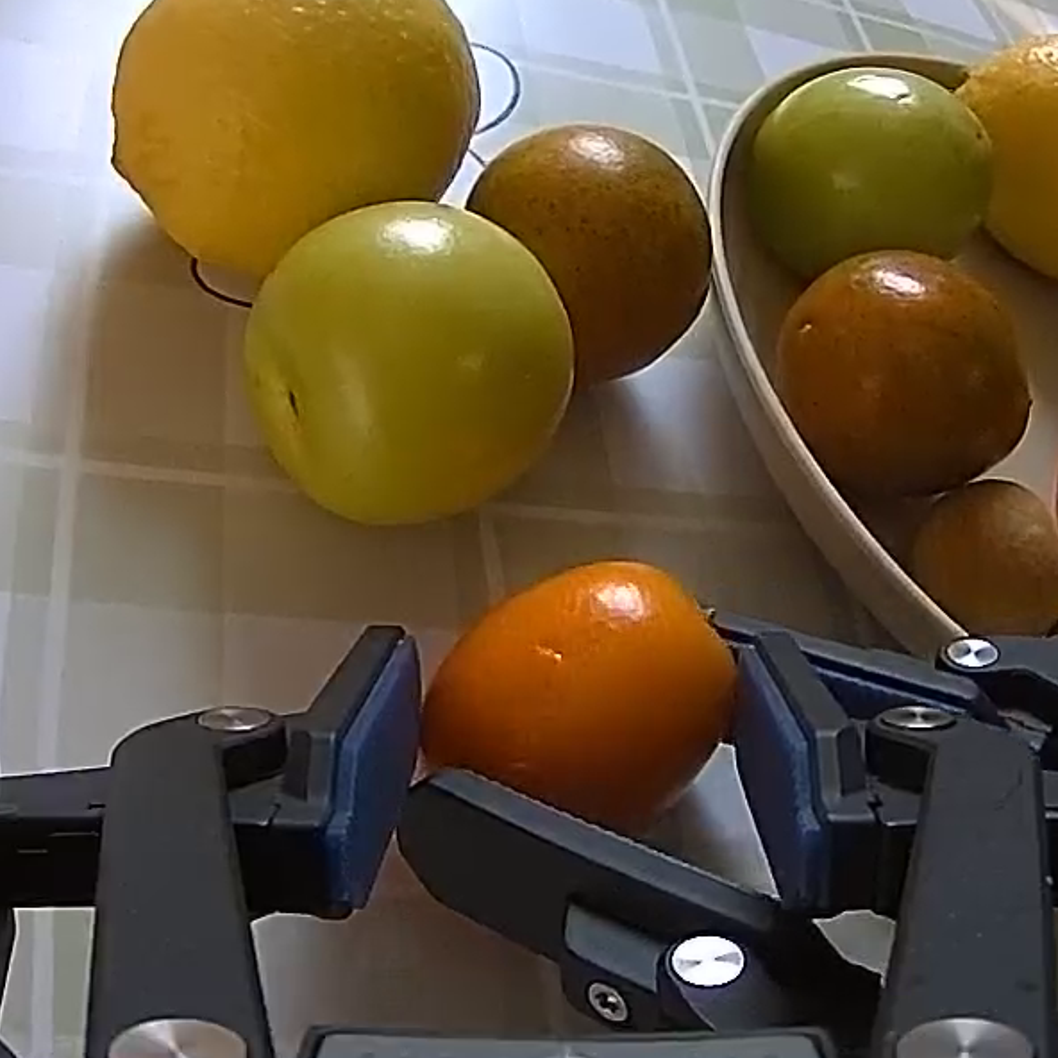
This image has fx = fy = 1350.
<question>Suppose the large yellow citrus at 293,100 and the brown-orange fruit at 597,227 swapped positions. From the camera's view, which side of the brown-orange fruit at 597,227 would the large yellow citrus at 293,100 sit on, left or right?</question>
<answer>right</answer>
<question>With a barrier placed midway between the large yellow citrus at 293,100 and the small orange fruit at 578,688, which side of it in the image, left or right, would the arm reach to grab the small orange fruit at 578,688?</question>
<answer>right</answer>
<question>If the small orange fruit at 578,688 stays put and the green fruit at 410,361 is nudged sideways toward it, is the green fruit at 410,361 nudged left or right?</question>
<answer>right</answer>
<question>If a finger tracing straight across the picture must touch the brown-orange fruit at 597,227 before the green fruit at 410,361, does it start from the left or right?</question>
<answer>right</answer>
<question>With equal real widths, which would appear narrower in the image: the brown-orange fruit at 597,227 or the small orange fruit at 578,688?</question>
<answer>the brown-orange fruit</answer>
